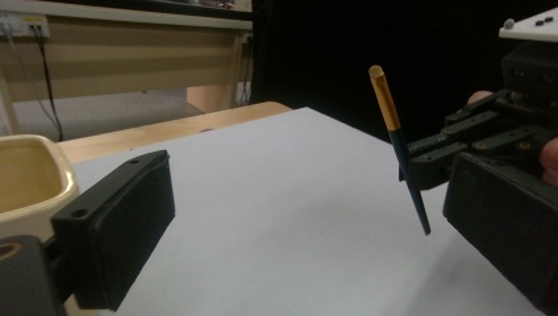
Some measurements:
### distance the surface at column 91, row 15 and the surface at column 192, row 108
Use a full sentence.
The estimated distance from the surface at column 192, row 108 to the surface at column 91, row 15 is 3.5 feet.

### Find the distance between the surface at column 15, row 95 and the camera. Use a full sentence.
The camera is separated from the surface at column 15, row 95 by 3.9 feet.

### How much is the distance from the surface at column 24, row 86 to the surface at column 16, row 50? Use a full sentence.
The distance from the surface at column 24, row 86 to the surface at column 16, row 50 is 0.5 feet.

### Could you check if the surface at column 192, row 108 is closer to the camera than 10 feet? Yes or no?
yes

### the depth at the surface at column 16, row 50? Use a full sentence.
Along the camera's viewing axis, the surface at column 16, row 50 is 3.7 feet out.

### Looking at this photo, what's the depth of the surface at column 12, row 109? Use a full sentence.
Looking through the camera, the surface at column 12, row 109 is about 4.1 feet away.

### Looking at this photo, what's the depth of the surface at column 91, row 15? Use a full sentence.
The z-distance from the camera to the surface at column 91, row 15 is 4.0 feet.

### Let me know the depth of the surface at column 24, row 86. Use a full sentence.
The camera is separated from the surface at column 24, row 86 by 3.9 feet.

